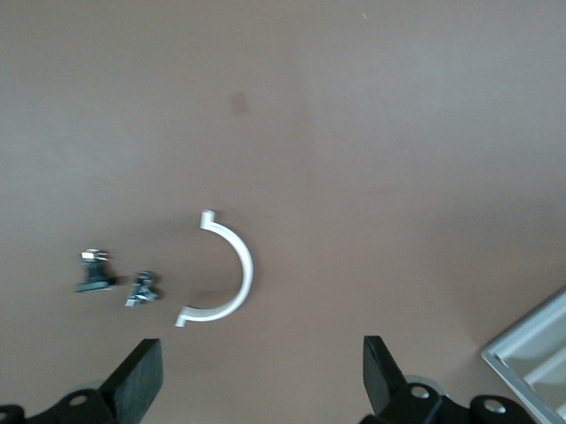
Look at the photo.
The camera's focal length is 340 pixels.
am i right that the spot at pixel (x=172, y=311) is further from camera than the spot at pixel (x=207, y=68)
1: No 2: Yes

2

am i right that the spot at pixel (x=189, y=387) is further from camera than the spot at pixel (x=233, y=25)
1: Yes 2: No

1

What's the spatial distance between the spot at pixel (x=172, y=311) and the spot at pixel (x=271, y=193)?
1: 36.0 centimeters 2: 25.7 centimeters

2

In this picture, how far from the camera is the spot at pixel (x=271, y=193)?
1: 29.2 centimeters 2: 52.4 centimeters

2

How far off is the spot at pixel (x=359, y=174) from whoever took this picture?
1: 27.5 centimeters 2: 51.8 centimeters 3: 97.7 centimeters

2

